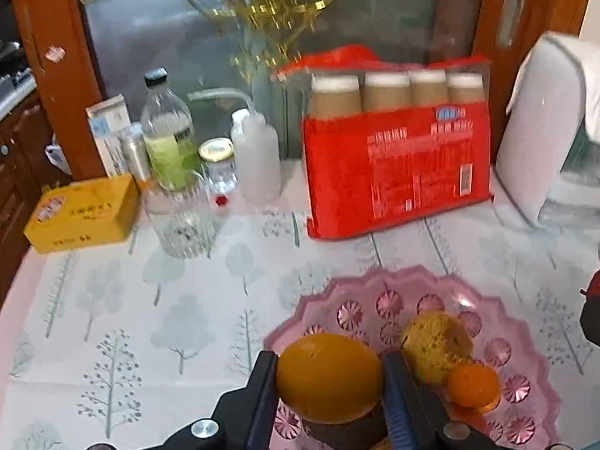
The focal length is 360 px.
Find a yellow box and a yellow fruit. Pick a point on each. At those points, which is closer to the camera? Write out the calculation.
Yellow box: pixel (98, 212), depth ~ 43.3 cm
Yellow fruit: pixel (328, 377), depth ~ 10.4 cm
Comparison: 10.4 < 43.3
Answer: yellow fruit
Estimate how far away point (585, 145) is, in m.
0.365
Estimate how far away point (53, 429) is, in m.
0.289
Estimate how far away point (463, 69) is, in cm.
41.4
